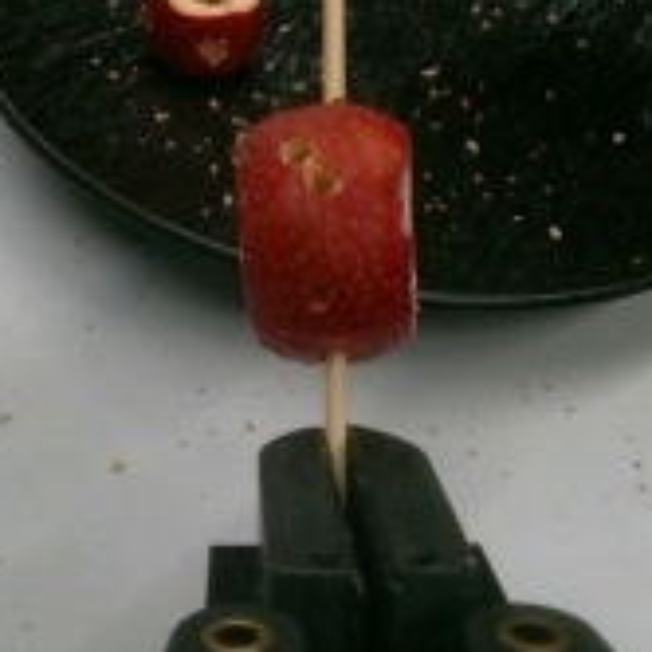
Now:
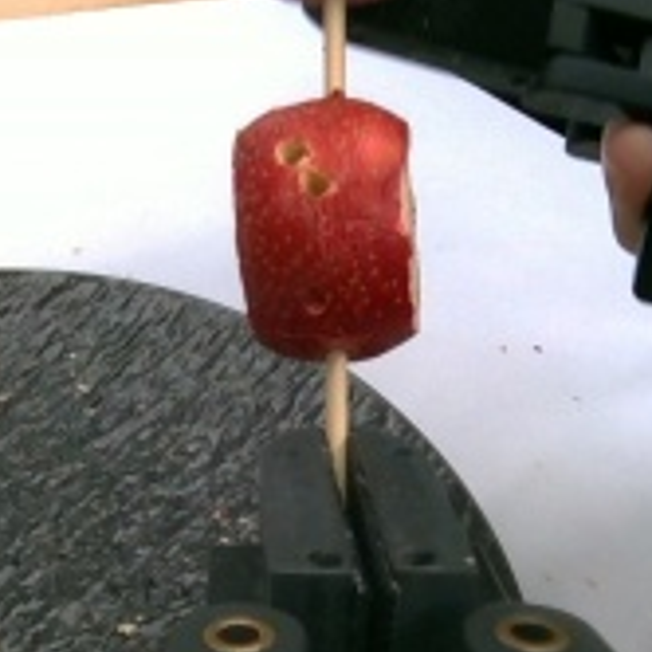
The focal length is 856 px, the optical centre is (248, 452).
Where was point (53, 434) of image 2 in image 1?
out of view
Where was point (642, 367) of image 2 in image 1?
out of view
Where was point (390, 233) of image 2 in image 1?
moved
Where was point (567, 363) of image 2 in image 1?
out of view
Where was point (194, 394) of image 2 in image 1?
out of view
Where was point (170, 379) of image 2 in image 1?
out of view
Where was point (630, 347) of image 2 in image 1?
out of view
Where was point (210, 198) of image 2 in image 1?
out of view
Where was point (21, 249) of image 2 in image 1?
out of view
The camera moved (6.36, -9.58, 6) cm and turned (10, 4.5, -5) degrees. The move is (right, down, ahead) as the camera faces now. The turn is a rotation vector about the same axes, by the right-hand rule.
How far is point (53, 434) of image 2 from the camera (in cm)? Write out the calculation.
Match in image 1: out of view, so can't triangulate
Depth ≈ 21.9 cm
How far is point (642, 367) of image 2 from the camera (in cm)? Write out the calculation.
Match in image 1: out of view, so can't triangulate
Depth ≈ 32.2 cm
